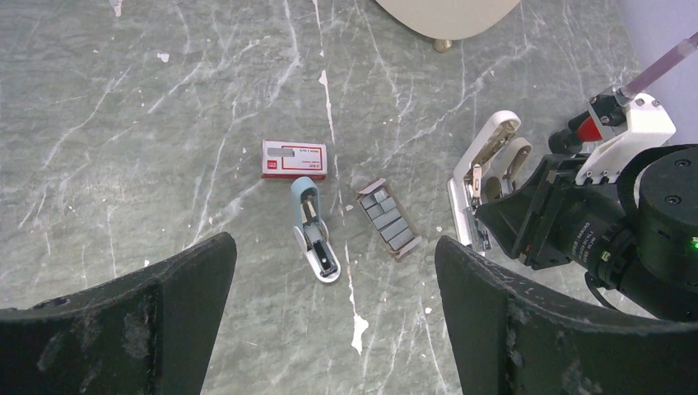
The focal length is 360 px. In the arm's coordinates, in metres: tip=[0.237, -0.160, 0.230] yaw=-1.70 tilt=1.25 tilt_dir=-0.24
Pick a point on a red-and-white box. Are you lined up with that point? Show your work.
Red-and-white box: pixel (291, 160)
Going straight down, the gripper lands at: (271, 289)
Error right in the image ≈ 0.008 m
Error up in the image ≈ 0.131 m
Image right, in the arm's axes = (cos(yaw), sin(yaw)) = (cos(-1.70), sin(-1.70)) = (-0.129, -0.992)
Image up, in the arm's axes = (-sin(yaw), cos(yaw)) = (0.992, -0.129)
Move = error right × image right + error up × image up = 0.008 × (-0.129, -0.992) + 0.131 × (0.992, -0.129) = (0.129, -0.025) m
Goal = tip + move = (0.237, -0.160) + (0.129, -0.025) = (0.366, -0.185) m
Distance to move = √(0.129² + (-0.025)²) = 0.131 m
Lined up (within 0.02 m)? 0.131 ≥ 0.02, so no
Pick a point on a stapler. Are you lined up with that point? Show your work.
Stapler: pixel (311, 234)
Going straight down, the gripper lands at: (271, 289)
Error right in the image ≈ 0.032 m
Error up in the image ≈ 0.053 m
Image right, in the arm's axes = (cos(yaw), sin(yaw)) = (cos(-1.70), sin(-1.70)) = (-0.129, -0.992)
Image up, in the arm's axes = (-sin(yaw), cos(yaw)) = (0.992, -0.129)
Move = error right × image right + error up × image up = 0.032 × (-0.129, -0.992) + 0.053 × (0.992, -0.129) = (0.048, -0.039) m
Goal = tip + move = (0.237, -0.160) + (0.048, -0.039) = (0.285, -0.199) m
Distance to move = √(0.048² + (-0.039)²) = 0.062 m
Lined up (within 0.02 m)? 0.062 ≥ 0.02, so no
